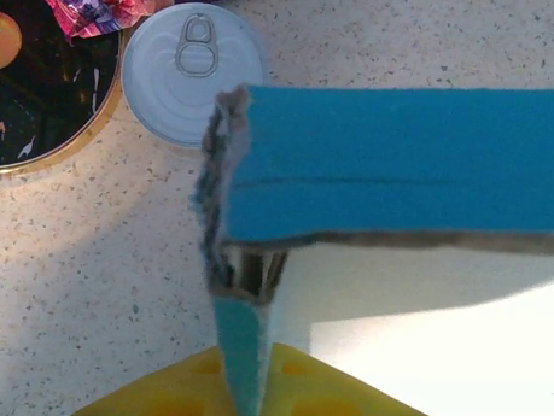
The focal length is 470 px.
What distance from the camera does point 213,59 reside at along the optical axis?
0.24 m

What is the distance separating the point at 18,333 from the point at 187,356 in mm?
104

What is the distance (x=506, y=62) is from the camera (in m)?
0.33

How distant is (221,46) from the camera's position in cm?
23.9

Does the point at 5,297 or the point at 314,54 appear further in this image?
the point at 314,54

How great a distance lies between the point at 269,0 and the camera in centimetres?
30.6

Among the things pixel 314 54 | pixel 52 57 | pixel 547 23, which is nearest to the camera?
pixel 52 57

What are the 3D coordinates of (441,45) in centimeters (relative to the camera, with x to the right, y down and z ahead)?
(11.1, -11.0, 32.3)

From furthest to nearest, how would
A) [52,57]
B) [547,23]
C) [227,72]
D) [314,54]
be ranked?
[547,23], [314,54], [52,57], [227,72]

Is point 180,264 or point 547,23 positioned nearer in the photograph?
point 180,264

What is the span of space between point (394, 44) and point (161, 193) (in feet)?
0.60

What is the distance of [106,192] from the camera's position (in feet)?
0.94

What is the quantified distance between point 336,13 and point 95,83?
0.16 m

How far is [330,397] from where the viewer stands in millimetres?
71

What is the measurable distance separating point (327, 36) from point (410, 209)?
28.8 centimetres

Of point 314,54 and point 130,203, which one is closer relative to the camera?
point 130,203

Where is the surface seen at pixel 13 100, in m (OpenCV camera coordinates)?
(-0.152, -0.062, 0.260)

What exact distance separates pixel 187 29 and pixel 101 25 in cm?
5.5

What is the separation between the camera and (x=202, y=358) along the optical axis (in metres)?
0.08

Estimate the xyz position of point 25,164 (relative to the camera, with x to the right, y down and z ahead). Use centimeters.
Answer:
(-14.5, -2.5, 26.0)

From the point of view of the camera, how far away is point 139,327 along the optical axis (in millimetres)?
286

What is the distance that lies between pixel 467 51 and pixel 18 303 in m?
0.34

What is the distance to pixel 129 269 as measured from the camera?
11.29 inches
